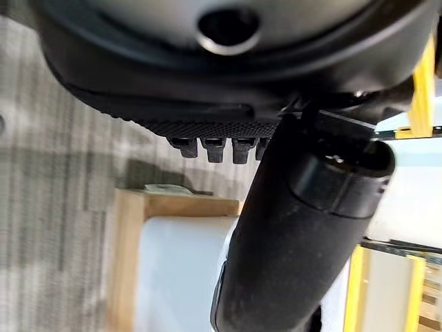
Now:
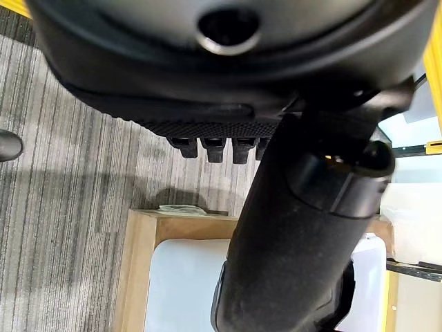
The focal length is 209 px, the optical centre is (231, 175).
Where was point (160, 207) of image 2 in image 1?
[146, 186]
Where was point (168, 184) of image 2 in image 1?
[153, 164]
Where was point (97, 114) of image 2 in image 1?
hidden
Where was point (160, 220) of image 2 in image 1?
[148, 199]
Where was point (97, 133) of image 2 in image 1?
[78, 111]
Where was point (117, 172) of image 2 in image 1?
[102, 151]
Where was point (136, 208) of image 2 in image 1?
[123, 187]
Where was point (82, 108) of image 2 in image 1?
hidden
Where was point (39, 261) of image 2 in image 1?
[28, 238]
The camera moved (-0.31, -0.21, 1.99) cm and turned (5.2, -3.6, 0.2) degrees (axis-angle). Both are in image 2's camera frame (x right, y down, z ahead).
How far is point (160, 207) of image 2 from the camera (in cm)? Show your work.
Match in image 1: (146, 186)
Lens distortion: small
Without the rotation = (146, 186) rotated by (-5.2, 3.6, -0.2) degrees = (160, 205)
Parallax in y = 205 - 207 = -2 px, too small to triangulate
Depth by eye ~ 56.0 cm
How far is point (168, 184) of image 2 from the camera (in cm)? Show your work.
Match in image 1: (153, 164)
Lens distortion: small
Without the rotation = (153, 164) rotated by (-5.2, 3.6, -0.2) degrees = (168, 183)
Parallax in y = 183 - 184 = -1 px, too small to triangulate
Depth by eye ~ 57.6 cm
